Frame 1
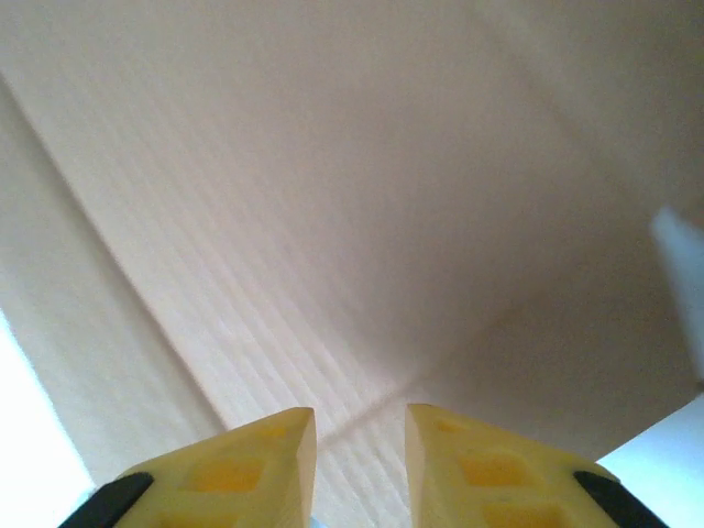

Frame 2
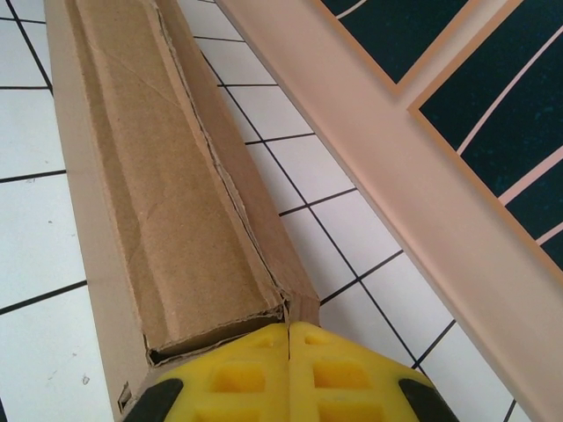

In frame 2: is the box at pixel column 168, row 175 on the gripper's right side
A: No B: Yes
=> A
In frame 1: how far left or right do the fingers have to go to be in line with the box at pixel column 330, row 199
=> left: 1.0 centimeters
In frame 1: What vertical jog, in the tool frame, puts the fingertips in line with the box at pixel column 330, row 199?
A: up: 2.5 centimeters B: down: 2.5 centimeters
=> A
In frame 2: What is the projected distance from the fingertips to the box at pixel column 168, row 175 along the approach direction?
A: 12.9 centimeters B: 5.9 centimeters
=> B
